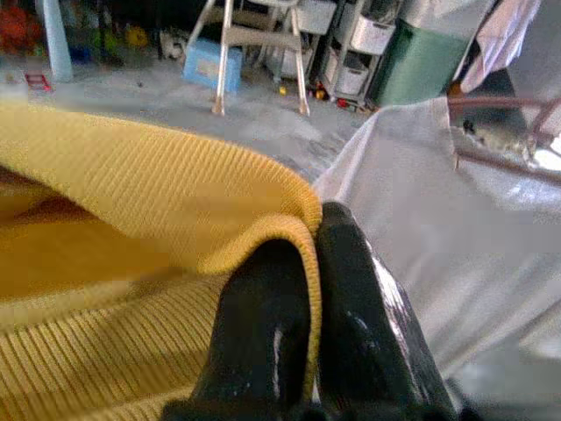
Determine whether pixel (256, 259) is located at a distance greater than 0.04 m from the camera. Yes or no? Yes
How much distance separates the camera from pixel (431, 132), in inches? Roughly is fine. Around 15 in.
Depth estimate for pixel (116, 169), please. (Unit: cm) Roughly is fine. 7 cm, roughly.
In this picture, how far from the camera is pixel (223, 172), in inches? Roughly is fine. It's about 3 in away.
